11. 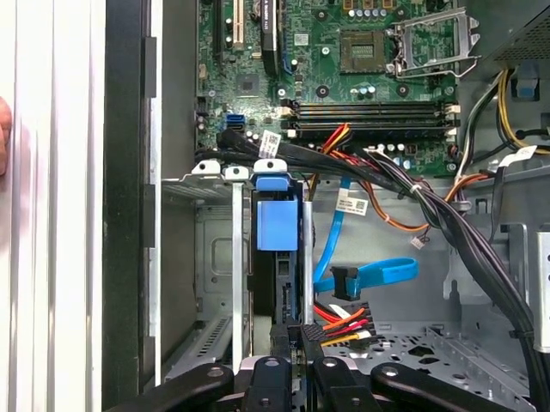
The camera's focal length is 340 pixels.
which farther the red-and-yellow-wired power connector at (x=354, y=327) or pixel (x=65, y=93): pixel (x=65, y=93)
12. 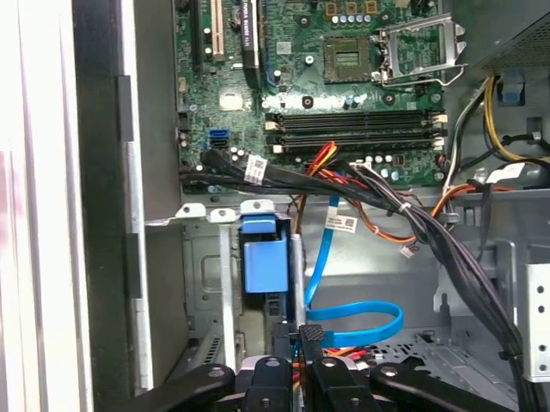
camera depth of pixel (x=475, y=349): 11.1 in
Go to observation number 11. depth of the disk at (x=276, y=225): 7.1 in
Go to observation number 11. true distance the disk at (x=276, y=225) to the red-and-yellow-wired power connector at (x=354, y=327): 2.7 in
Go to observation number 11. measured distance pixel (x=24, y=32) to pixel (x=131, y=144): 12.2 in
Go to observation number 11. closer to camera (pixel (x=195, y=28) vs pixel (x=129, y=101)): pixel (x=129, y=101)
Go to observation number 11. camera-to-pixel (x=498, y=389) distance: 8.0 in
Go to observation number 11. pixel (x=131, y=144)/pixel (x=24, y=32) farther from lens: pixel (x=24, y=32)
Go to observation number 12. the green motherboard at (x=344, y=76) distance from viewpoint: 12.3 in
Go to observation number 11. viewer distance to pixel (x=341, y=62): 12.7 in
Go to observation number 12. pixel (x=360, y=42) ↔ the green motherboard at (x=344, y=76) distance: 1.4 in
